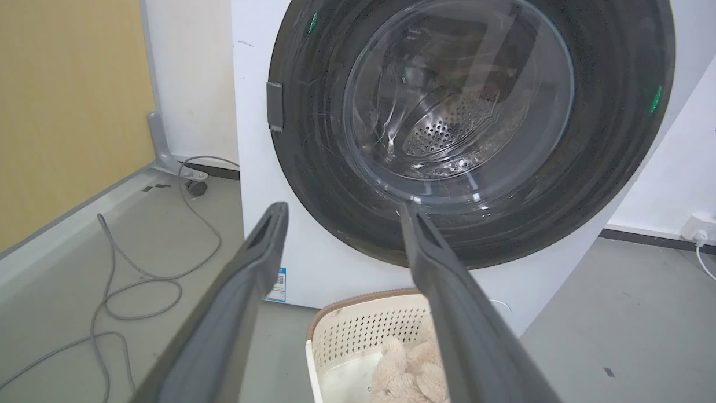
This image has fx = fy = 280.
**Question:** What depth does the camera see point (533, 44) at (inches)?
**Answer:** It's 14 inches away.

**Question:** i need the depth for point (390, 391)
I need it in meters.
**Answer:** It's 0.42 meters away.

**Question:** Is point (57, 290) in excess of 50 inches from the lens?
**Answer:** No

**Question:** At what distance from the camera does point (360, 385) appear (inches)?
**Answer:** I'd estimate 21 inches.

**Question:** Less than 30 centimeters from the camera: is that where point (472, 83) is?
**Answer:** No

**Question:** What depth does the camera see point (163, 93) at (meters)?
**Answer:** Looks like 0.93 meters.

